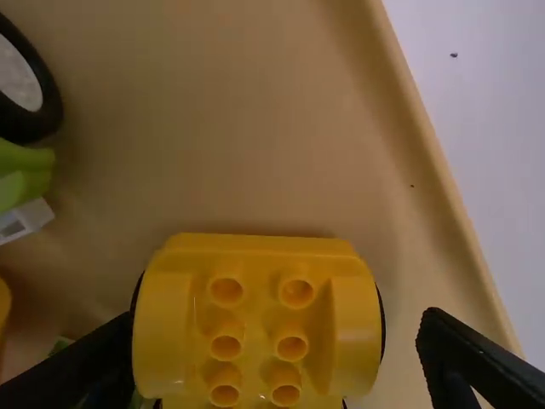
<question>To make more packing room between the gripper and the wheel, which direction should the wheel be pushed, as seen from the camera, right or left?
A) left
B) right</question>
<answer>A) left</answer>
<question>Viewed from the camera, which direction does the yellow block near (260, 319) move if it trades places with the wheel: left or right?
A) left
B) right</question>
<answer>A) left</answer>
